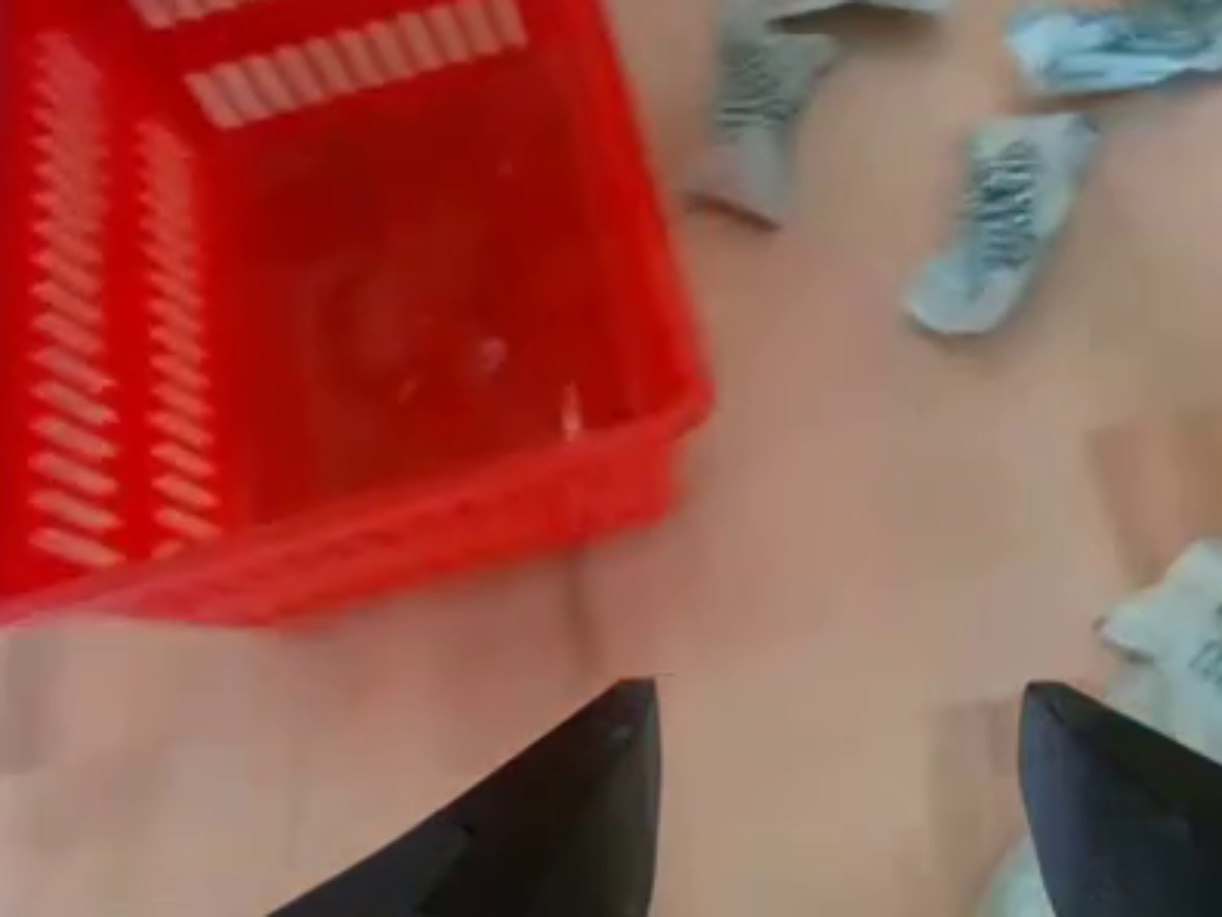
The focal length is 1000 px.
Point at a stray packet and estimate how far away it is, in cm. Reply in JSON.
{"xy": [1029, 149], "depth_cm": 21.3}
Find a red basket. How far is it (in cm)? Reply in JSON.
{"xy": [344, 384], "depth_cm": 21.0}
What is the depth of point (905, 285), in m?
0.211
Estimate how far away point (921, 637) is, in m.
0.183
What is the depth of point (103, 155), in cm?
20.1
